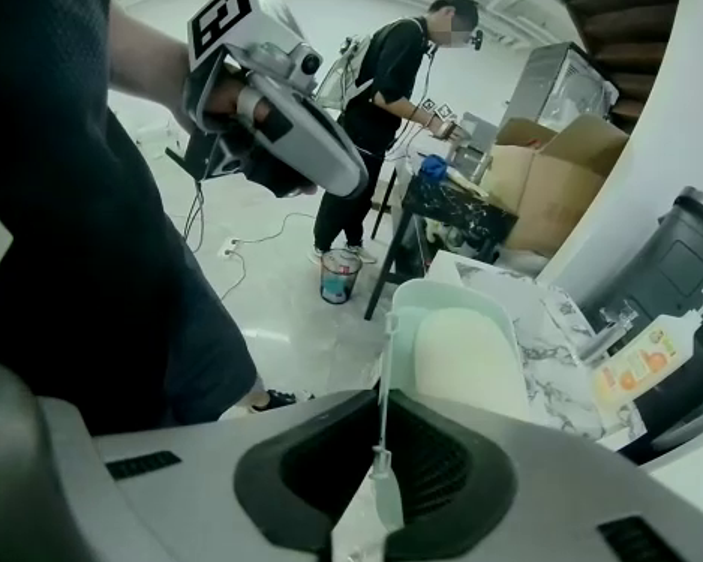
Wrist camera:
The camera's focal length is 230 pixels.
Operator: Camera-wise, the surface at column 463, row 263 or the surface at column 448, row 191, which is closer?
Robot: the surface at column 463, row 263
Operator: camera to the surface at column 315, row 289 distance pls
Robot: 1.424 m
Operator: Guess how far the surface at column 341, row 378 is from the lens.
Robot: 1.039 m
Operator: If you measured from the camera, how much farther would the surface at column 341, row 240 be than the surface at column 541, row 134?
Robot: 1.011 m
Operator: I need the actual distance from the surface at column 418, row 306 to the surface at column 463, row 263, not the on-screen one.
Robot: 0.401 m
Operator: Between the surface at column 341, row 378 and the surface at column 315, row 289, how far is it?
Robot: 0.584 m
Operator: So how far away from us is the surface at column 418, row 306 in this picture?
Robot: 0.134 m
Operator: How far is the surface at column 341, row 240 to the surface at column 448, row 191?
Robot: 1.165 m
